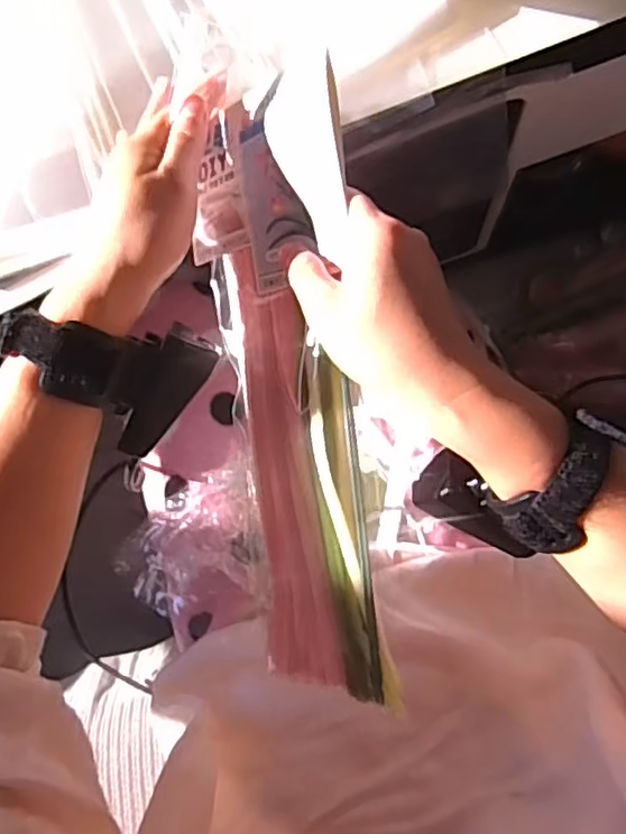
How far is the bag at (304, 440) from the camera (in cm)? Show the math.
Edge pixels: (235, 106), (348, 694)
True span ≈ 31.7 cm
Apparent span = sqrt((348 - 235)^2 + (694 - 106)^2) = 599 px
Focal length ≈ 700 px
Distance from the camera = focal length * true span / apparent span = 700 * 31.7 / 599 = 37.0 cm
